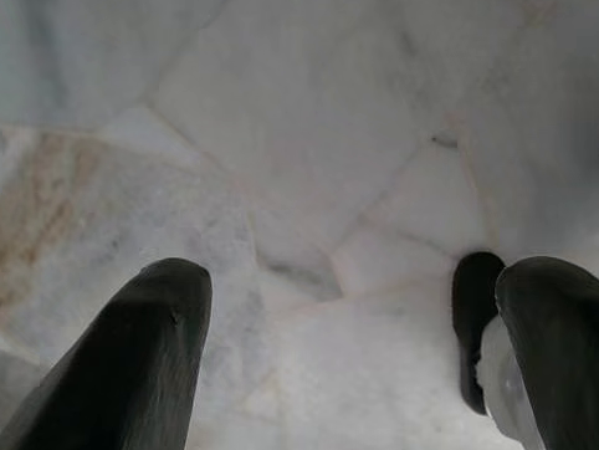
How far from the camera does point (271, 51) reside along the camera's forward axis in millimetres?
636

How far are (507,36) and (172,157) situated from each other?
43.3cm

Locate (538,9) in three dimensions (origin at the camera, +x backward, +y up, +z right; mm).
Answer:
(-590, 252, 280)

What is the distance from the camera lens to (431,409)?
613 mm

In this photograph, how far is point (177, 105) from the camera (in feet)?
2.15

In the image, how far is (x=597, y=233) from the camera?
58.1 centimetres

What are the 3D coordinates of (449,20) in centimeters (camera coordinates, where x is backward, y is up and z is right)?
(-60.4, 24.2, 17.9)

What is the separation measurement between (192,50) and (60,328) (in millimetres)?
406

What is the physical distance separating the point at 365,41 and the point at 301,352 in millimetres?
390

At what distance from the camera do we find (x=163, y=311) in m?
0.07

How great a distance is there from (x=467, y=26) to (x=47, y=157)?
1.827ft

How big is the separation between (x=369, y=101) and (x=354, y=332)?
0.28m

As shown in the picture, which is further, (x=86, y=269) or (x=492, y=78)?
(x=86, y=269)

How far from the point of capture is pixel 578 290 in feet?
0.25

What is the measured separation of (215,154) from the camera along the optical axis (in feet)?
2.13

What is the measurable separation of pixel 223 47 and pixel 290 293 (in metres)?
0.32

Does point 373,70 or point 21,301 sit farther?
point 21,301

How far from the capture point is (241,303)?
0.65 meters

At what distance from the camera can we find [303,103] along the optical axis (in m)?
0.63

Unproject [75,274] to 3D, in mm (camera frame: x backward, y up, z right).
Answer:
(-685, -66, -296)
